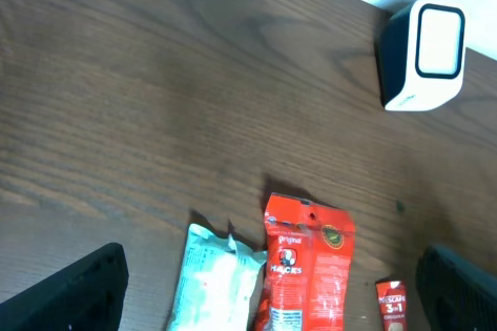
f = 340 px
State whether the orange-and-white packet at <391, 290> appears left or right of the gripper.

right

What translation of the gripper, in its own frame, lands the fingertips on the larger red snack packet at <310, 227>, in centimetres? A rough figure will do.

right by 4 cm, down by 16 cm and forward by 21 cm

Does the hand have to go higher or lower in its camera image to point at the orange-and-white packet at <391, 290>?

down

